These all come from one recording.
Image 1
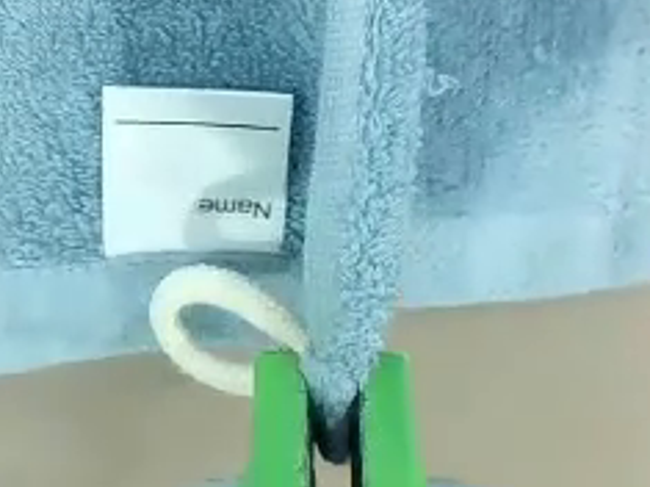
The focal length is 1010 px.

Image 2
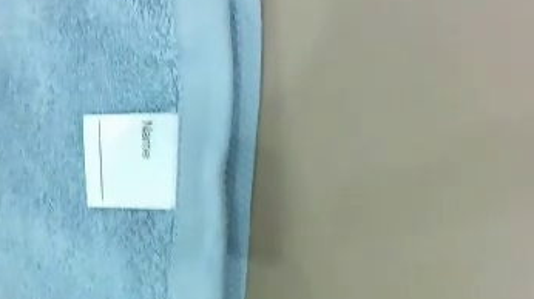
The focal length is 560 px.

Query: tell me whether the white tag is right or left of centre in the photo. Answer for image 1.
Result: left
